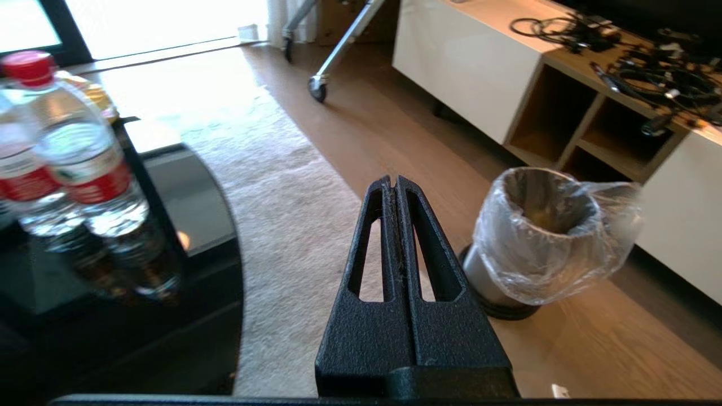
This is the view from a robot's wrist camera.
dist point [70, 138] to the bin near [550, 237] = 27.6 inches
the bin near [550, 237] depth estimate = 26.1 inches
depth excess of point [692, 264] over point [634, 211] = 5.5 inches
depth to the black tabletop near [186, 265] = 16.3 inches
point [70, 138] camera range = 12.7 inches
